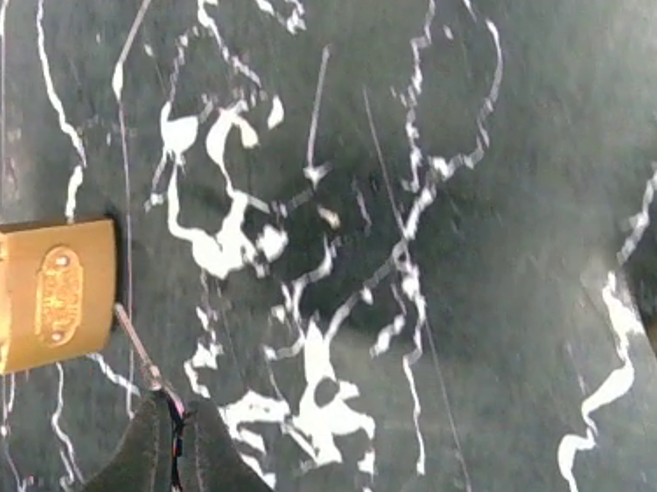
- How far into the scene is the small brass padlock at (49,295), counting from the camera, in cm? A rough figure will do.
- 18 centimetres
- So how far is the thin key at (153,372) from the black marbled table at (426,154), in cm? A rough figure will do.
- 9 centimetres
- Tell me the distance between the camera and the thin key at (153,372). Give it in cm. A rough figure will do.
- 20 centimetres
